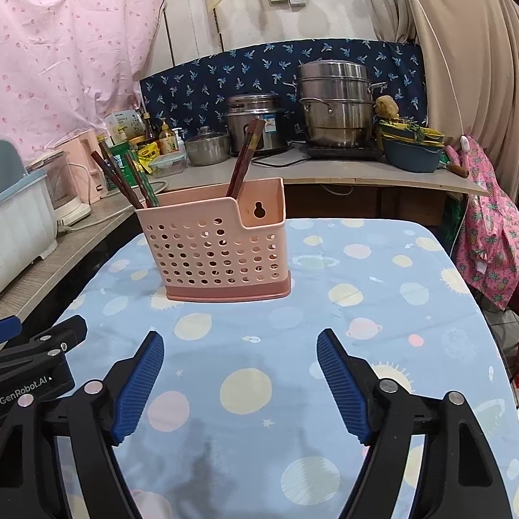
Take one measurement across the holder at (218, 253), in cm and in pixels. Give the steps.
Actual span ≈ 16.0 cm
Edge pixels: (208, 185), (222, 302)
Apparent span = √((222 − 208)² + (302 − 185)²) = 118 px
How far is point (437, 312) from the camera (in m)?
0.257
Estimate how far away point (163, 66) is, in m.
1.041
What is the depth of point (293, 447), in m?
0.181
